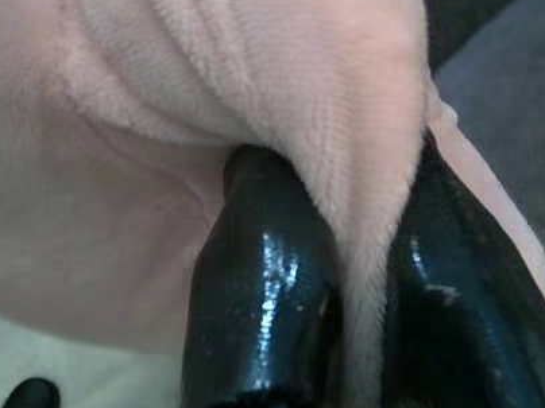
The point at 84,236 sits 11.1 cm from the camera.
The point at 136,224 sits 10.8 cm from the camera.
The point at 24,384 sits 73.1 cm from the camera.
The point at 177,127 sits 7.7 cm from the camera.
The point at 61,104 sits 8.1 cm from the camera.
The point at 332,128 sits 6.2 cm from the camera.
